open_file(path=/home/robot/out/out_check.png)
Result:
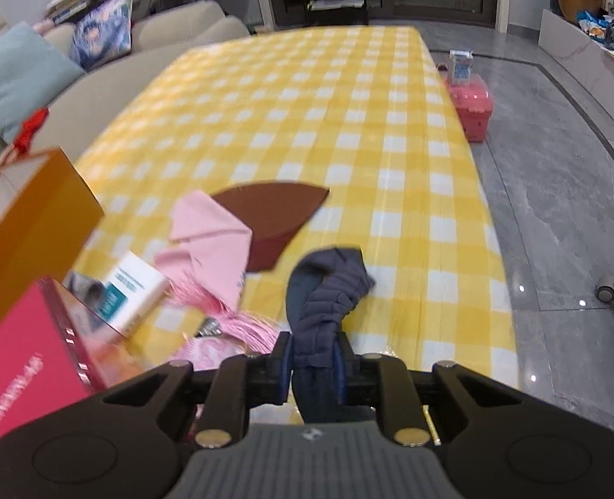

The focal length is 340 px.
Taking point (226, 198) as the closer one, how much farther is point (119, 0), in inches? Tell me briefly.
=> The gap is 21.7 inches.
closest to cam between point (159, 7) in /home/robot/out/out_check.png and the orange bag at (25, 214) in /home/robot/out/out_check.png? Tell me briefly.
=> The orange bag at (25, 214) in /home/robot/out/out_check.png is closer to the camera.
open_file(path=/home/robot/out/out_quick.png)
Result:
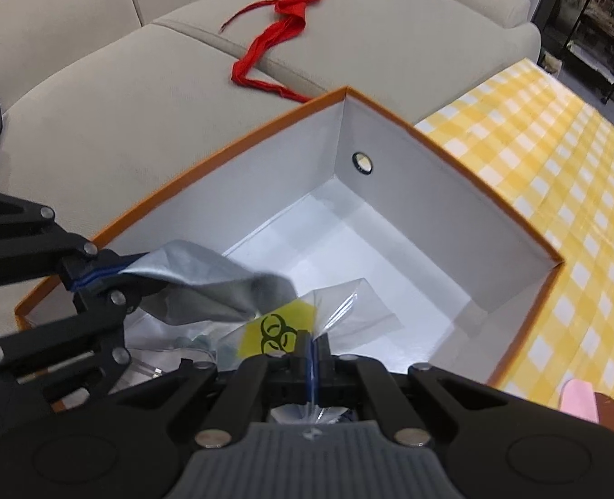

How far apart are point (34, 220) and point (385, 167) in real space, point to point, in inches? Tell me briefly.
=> approx 10.0 inches
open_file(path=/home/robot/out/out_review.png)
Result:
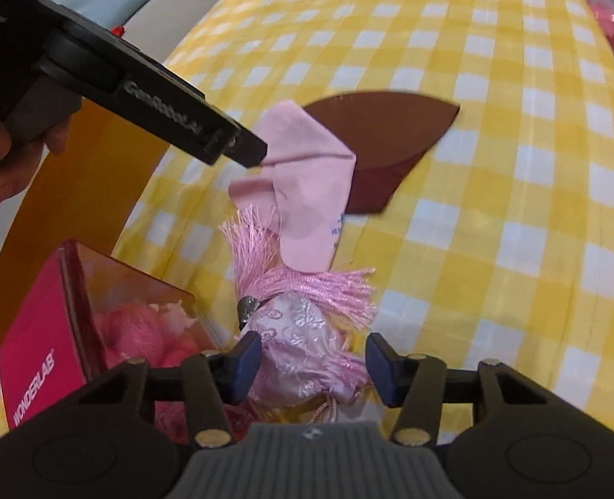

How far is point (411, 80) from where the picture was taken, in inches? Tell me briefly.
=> About 9.6 inches.
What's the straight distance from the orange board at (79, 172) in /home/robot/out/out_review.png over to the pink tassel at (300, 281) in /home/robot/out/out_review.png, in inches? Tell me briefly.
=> The distance is about 9.2 inches.
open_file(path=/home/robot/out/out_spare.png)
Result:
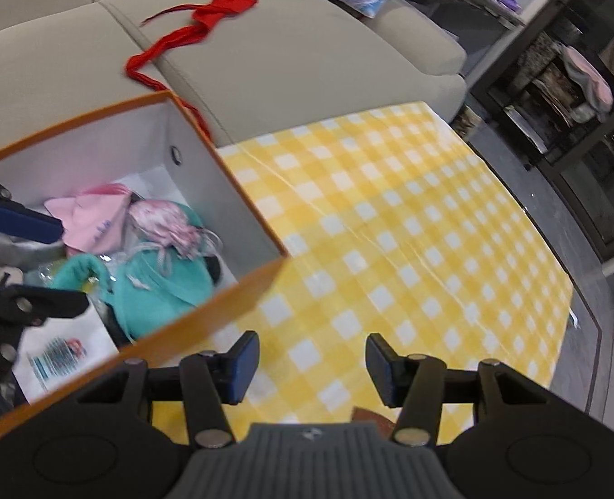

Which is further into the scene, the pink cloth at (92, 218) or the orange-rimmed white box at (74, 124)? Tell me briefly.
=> I think the pink cloth.
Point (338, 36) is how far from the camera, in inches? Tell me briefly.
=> About 28.7 inches.
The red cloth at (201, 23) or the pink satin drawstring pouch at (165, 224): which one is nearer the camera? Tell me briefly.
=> I'd say the pink satin drawstring pouch.
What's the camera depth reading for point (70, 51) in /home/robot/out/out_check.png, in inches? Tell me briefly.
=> Depth: 37.5 inches.
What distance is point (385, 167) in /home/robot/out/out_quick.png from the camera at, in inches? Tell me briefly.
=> Looks like 10.9 inches.
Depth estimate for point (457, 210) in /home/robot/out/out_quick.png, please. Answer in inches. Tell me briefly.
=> The camera is 9.5 inches from point (457, 210) in /home/robot/out/out_quick.png.
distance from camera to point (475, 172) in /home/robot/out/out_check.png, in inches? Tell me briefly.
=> Maybe 13.1 inches.
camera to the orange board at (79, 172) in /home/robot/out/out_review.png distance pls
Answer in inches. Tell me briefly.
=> It's 10.1 inches away.
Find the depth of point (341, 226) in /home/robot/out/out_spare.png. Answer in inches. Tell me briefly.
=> 17.1 inches.
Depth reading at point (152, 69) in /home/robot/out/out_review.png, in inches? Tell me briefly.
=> It's roughly 3.9 inches from the lens.
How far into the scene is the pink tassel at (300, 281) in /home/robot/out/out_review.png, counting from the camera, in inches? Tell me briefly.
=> That's 7.8 inches.
